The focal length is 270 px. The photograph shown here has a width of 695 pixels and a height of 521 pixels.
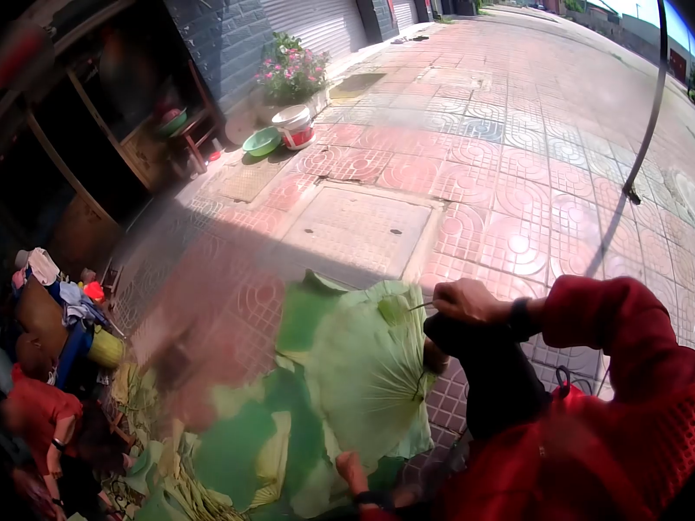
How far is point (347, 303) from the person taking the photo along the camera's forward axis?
1023 mm

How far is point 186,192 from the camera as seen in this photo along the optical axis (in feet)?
6.846

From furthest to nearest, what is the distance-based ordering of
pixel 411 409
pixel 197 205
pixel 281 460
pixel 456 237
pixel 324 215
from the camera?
pixel 197 205 > pixel 324 215 > pixel 456 237 > pixel 411 409 > pixel 281 460

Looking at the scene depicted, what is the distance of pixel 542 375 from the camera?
2.375 feet

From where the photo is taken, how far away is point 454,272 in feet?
3.366

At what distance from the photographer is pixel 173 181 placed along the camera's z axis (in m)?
2.136

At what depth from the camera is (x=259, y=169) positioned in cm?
193.8

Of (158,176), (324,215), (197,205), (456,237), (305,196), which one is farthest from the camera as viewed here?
(158,176)

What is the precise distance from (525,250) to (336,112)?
6.740 ft

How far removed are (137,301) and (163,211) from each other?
105.2cm

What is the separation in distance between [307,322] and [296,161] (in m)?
1.265

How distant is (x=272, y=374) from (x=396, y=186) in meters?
1.111

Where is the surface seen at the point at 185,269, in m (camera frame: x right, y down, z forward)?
(-1.046, 0.059, 1.495)

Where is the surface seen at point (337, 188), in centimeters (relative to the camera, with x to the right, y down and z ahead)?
(-6.1, -42.1, 152.2)

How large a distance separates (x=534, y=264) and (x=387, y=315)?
2.327 feet

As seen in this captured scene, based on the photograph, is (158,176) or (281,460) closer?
(281,460)

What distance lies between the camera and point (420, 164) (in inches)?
57.34

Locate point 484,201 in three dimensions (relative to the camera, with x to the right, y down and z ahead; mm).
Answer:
(696, -298, 1205)

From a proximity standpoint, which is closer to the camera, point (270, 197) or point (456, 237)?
point (456, 237)

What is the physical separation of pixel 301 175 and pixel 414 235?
3.005 feet

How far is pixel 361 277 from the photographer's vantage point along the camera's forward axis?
3.650 feet

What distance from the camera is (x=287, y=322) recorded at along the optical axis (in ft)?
3.528

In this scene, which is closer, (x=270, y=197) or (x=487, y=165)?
(x=487, y=165)
